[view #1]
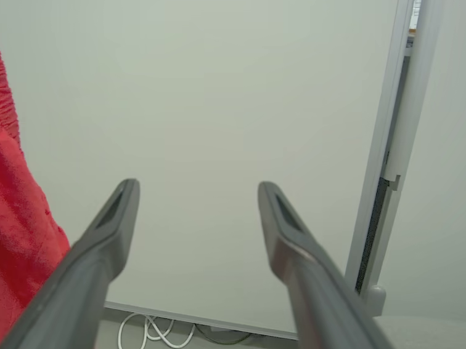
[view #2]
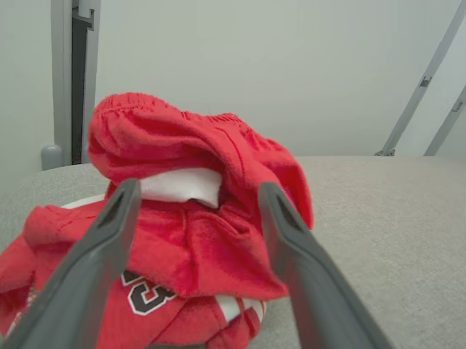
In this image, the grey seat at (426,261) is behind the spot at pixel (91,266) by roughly 26.3cm.
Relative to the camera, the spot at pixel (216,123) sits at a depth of 17.2cm.
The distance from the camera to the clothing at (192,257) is 15.6cm.
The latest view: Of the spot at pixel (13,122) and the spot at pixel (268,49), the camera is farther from the spot at pixel (268,49).
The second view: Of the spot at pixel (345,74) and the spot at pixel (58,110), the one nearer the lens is the spot at pixel (58,110).
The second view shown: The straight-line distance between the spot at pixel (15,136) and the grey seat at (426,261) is 66.0cm.
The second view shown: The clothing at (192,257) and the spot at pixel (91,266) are 9.0cm apart.
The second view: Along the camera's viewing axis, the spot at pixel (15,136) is 52.4cm out.
